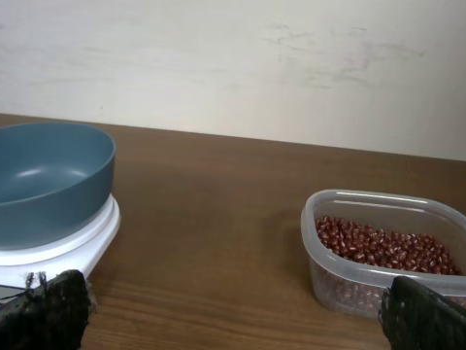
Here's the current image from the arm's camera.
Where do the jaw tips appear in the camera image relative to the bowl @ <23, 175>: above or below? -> Below.
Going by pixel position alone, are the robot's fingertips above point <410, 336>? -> Yes.
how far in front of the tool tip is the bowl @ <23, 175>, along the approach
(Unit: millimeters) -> ~257 millimeters.
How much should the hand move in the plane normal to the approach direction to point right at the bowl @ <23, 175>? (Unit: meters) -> Left: 0.254 meters / down: 0.081 meters.
